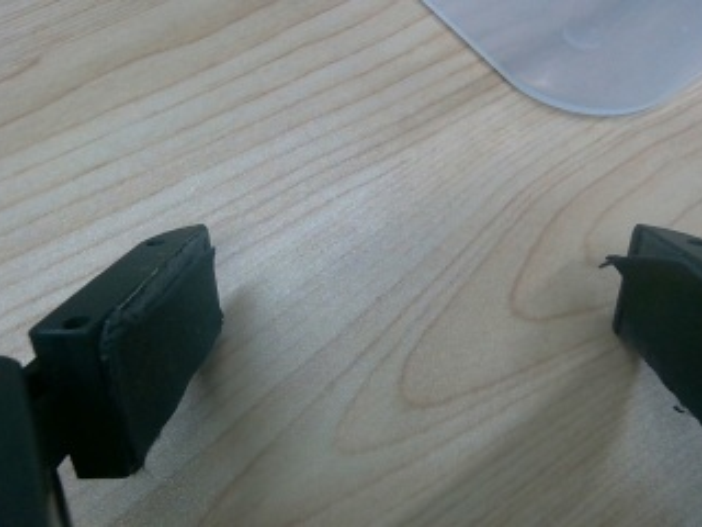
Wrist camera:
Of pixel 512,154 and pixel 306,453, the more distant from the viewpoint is pixel 512,154.
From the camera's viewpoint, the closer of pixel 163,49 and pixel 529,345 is pixel 529,345.
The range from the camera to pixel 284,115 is 12.5 centimetres.
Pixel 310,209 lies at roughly 11.3 centimetres from the camera.
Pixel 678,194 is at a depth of 11.0 centimetres.
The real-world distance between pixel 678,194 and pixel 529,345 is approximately 5.6 centimetres.
